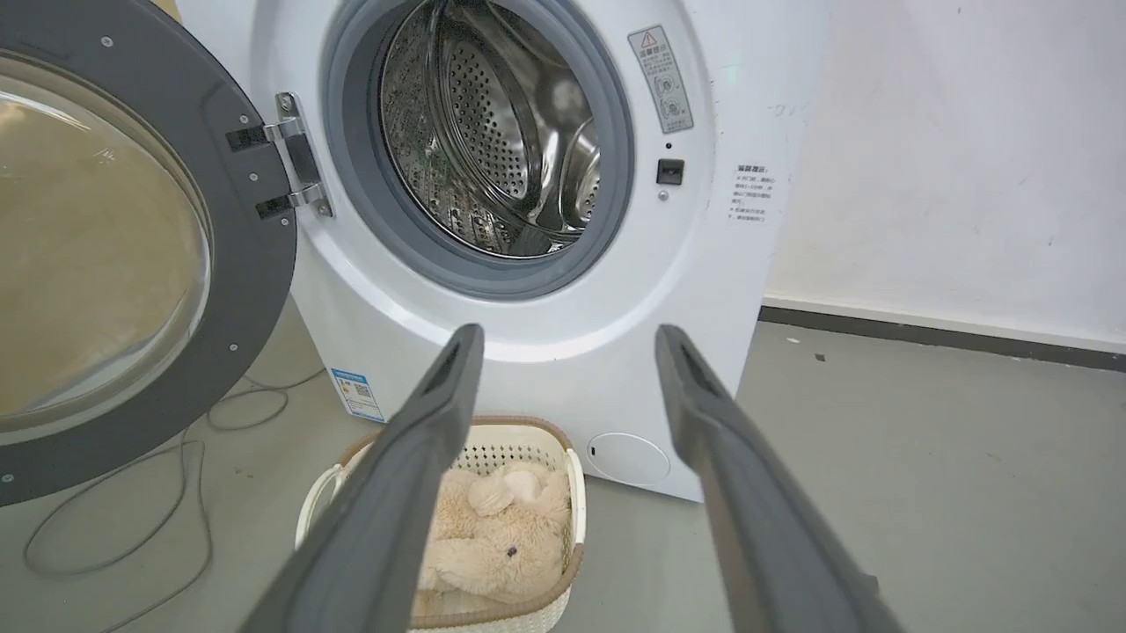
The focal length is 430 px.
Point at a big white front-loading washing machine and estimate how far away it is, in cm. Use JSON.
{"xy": [510, 161], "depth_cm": 80.2}
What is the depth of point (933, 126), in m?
0.651
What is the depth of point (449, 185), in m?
0.788
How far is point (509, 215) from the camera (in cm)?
84.6
